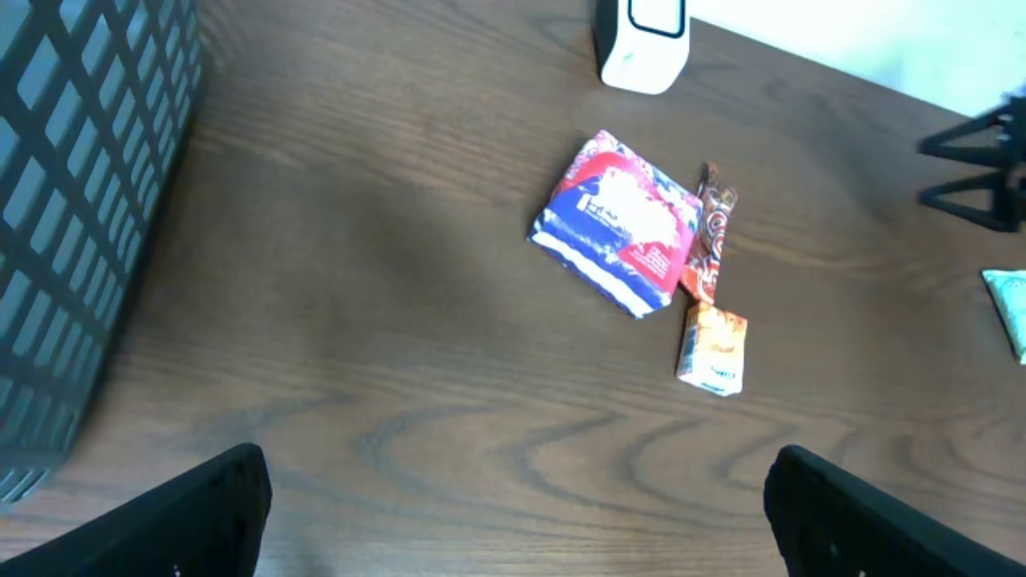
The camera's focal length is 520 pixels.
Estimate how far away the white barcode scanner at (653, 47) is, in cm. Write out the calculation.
Real span ≈ 9.5 cm
Endpoints: (597, 47), (688, 47)
Apparent span = 688 − 597 = 91 px
Distance from the camera = focal length × real span ÷ apparent span = 520 × 9.5 ÷ 91 = 54.3 cm
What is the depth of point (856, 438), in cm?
54.0
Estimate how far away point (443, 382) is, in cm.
40.5
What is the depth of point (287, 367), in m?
0.368
